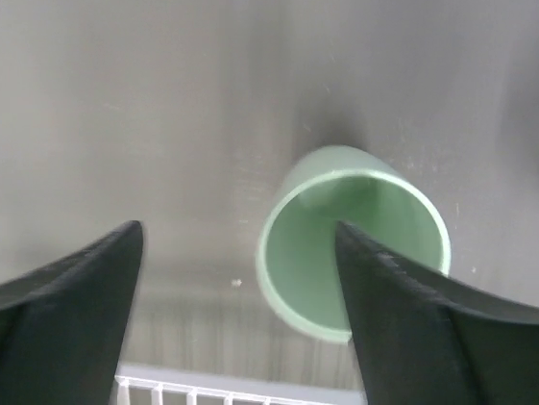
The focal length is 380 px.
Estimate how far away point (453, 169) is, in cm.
23.8
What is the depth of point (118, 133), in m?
0.261
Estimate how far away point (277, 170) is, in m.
0.253
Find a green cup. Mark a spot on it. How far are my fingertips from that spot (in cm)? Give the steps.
Where the fingertips would meet: at (238, 228), depth ≈ 14.9 cm
Green cup: at (302, 215), depth ≈ 25.5 cm
Ahead = object depth - fingertip depth = 25.5 - 14.9 = 10.6 cm
Right of the fingertips ≈ 4.0 cm
Down from the fingertips ≈ 0.5 cm
Total distance = sqrt(ahead^2 + right^2 + down^2) = sqrt(10.6^2 + 4.0^2 + 0.5^2) = 11.3 cm
